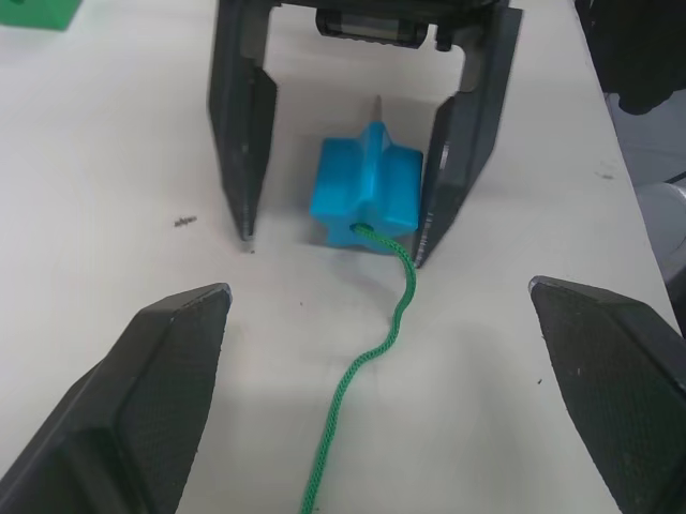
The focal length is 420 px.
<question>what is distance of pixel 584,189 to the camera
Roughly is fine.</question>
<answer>16cm</answer>
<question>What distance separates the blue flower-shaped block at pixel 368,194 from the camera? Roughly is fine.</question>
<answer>12cm</answer>
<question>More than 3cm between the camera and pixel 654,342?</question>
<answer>yes</answer>
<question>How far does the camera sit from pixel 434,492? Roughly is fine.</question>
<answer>11cm</answer>
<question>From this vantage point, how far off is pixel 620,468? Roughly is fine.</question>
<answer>7cm</answer>
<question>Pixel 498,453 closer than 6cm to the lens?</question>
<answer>no</answer>
